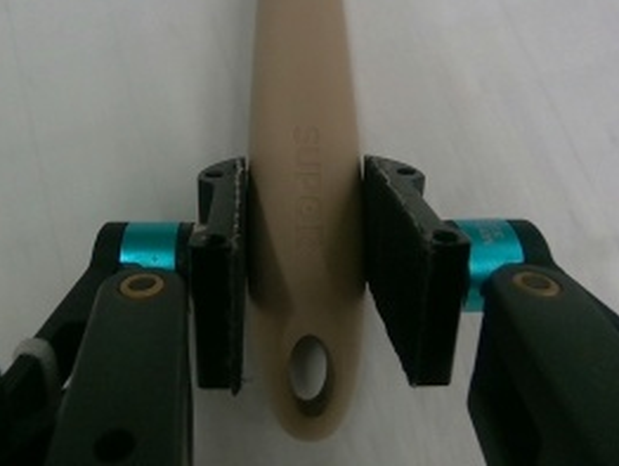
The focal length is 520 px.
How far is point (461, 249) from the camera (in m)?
0.067
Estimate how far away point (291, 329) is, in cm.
8.4
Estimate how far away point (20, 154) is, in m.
0.114
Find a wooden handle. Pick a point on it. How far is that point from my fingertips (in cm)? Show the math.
Where the fingertips would meet: pixel (292, 211), depth ≈ 11.2 cm
Wooden handle: pixel (305, 277), depth ≈ 8.5 cm
Forward = object depth − fingertip depth = 8.5 − 11.2 = -2.7 cm
Right of the fingertips ≈ 0.0 cm
Down from the fingertips ≈ 0.9 cm
Total distance = √(forward² + right² + down²) = √((-2.7)² + 0.0² + 0.9²) = 2.8 cm
